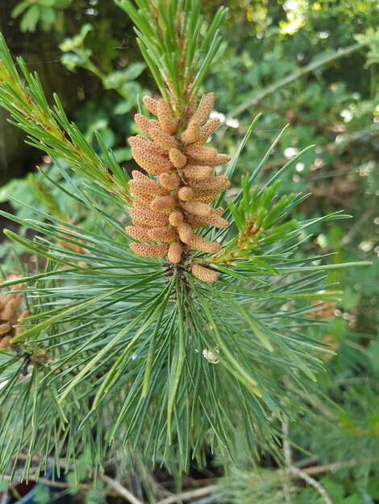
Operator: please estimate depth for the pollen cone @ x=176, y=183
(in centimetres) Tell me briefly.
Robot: Maybe 18 cm.
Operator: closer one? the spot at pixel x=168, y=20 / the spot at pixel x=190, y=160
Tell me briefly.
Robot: the spot at pixel x=168, y=20
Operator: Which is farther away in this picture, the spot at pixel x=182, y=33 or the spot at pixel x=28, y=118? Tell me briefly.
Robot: The spot at pixel x=28, y=118.
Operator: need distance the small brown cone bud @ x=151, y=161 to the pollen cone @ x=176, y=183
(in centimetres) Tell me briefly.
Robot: Looks like 1 cm.
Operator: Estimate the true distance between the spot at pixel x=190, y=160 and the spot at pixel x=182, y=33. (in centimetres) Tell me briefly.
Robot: About 4 cm.
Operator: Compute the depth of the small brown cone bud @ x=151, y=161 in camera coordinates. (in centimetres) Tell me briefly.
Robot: Roughly 17 cm from the viewpoint.
